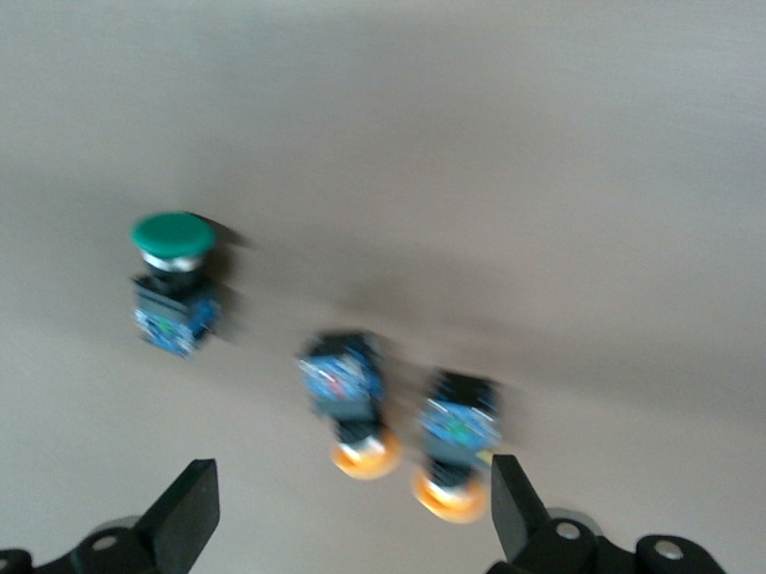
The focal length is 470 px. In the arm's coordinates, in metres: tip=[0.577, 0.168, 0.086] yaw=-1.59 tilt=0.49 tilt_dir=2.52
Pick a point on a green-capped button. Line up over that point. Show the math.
Green-capped button: at (169, 236)
Where the gripper would land: (420, 324)
Gap right in the picture ≈ -0.130 m
Gap up in the picture ≈ 0.046 m
Picture right, in the arm's axes = (cos(yaw), sin(yaw)) = (cos(-1.59), sin(-1.59)) = (-0.019, -1.000)
Picture up, in the arm's axes = (-sin(yaw), cos(yaw)) = (1.000, -0.019)
Move = gap right × picture right + gap up × picture up = -0.130 × (-0.019, -1.000) + 0.046 × (1.000, -0.019) = (0.048, 0.129) m
Target = tip + move = (0.577, 0.168) + (0.048, 0.129) = (0.625, 0.297) m
Length of the move = √(0.048² + 0.129²) = 0.138 m
Already lined up (within 0.02 m)? 0.138 ≥ 0.02, so no
